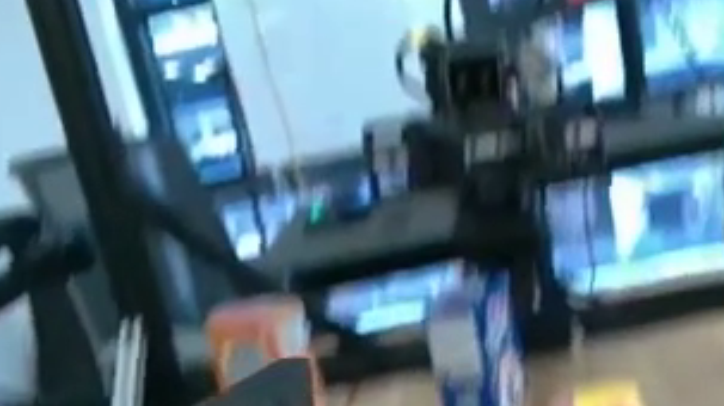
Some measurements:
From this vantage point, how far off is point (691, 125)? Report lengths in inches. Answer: ~44.2 in.
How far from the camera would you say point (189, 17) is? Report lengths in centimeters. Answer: ~348.8 cm.
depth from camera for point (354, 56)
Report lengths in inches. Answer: ~132.5 in.
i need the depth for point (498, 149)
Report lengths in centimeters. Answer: ~57.9 cm.
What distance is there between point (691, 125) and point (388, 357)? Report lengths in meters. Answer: ~0.645 m.
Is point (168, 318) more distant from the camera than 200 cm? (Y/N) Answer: N.
